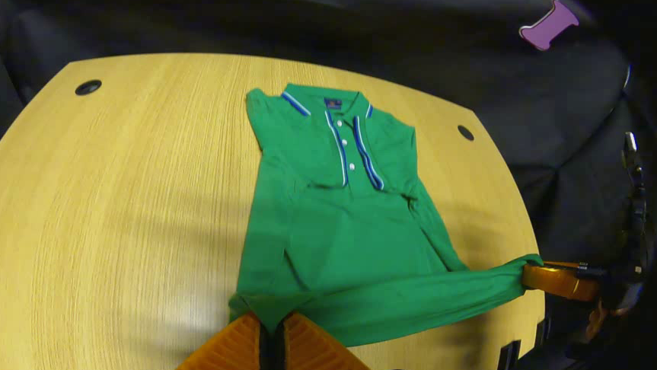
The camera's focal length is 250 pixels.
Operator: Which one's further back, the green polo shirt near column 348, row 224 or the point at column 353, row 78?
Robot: the point at column 353, row 78
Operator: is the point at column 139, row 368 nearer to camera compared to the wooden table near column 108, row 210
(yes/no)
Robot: yes
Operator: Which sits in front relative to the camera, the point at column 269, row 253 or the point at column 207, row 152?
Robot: the point at column 269, row 253
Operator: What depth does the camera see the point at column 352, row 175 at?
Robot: around 12.2 in
